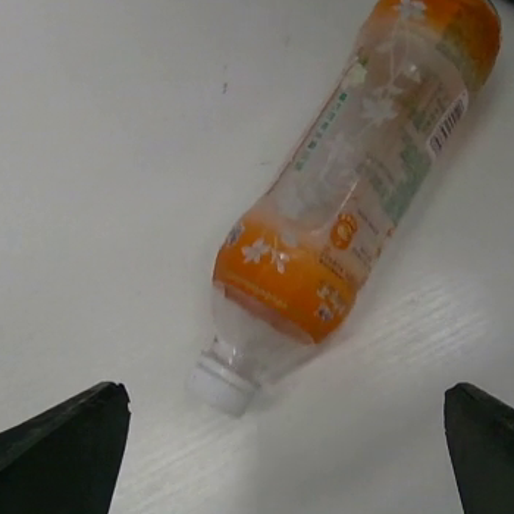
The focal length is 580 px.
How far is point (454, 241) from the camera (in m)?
0.29
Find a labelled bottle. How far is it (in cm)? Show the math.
Pixel: (295, 262)
Edge pixels: (286, 162), (393, 226)
Size in the image = √((393 - 286)² + (226 - 162)²) = 125 px
Actual size ≈ 5.3 cm
Distance = focal length · actual size / size in the image = 580 · 5.3 / 125 = 24.6 cm
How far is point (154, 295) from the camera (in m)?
0.29
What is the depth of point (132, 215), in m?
0.30
